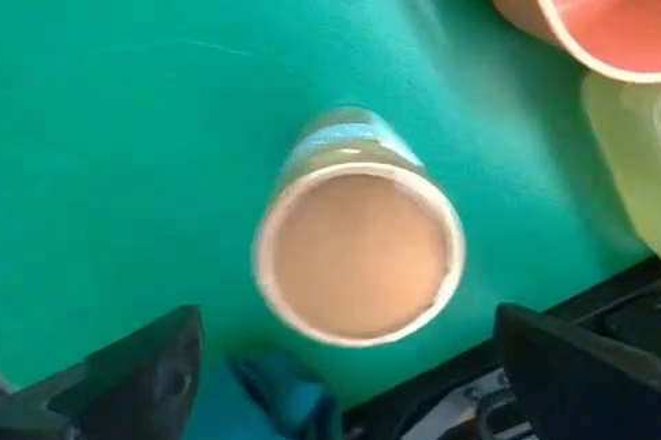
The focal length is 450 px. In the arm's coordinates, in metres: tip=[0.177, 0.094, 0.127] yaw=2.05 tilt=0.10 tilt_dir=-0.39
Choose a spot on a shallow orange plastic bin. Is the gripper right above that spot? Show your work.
Shallow orange plastic bin: pixel (642, 40)
Spot straight below the gripper: (354, 281)
Error right in the image ~ 0.094 m
Error up in the image ~ 0.065 m
Image right, in the arm's axes = (cos(yaw), sin(yaw)) = (cos(2.05), sin(2.05)) = (-0.461, 0.887)
Image up, in the arm's axes = (-sin(yaw), cos(yaw)) = (-0.887, -0.461)
Move = error right * image right + error up * image up = 0.094 * (-0.461, 0.887) + 0.065 * (-0.887, -0.461) = (-0.101, 0.053) m
Target = tip + move = (0.177, 0.094) + (-0.101, 0.053) = (0.076, 0.147) m
Length of the move = sqrt((-0.101)**2 + 0.053**2) = 0.114 m
Lined up (within 0.02 m)? 0.114 >= 0.02, so no
